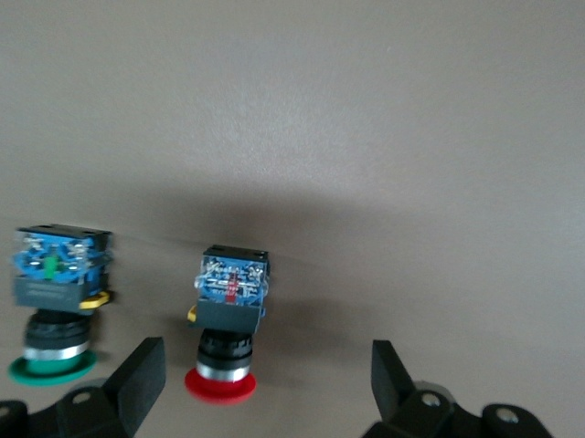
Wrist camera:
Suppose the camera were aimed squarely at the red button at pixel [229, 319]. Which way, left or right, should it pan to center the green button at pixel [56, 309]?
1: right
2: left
2: left

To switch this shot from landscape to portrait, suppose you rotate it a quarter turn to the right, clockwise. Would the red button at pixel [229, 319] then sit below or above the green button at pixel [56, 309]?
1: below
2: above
1: below

